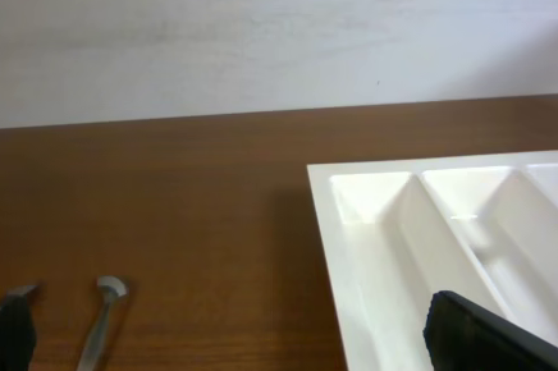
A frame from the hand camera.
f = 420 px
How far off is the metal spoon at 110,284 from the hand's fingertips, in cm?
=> Around 26.9 centimeters to the metal spoon at 110,284.
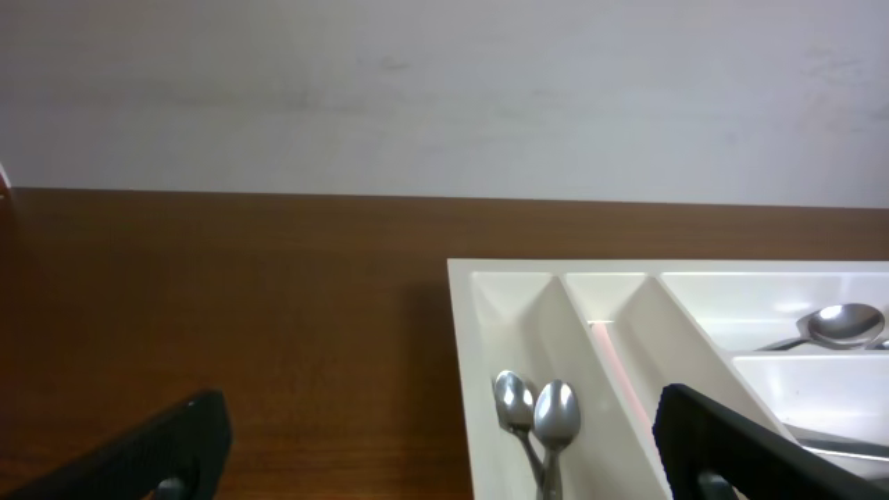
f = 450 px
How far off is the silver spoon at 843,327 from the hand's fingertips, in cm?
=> Around 44.1 centimeters to the silver spoon at 843,327.
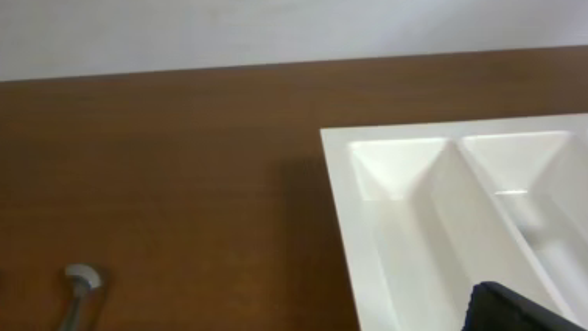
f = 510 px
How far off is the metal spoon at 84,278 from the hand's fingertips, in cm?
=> Around 26.5 centimeters to the metal spoon at 84,278.
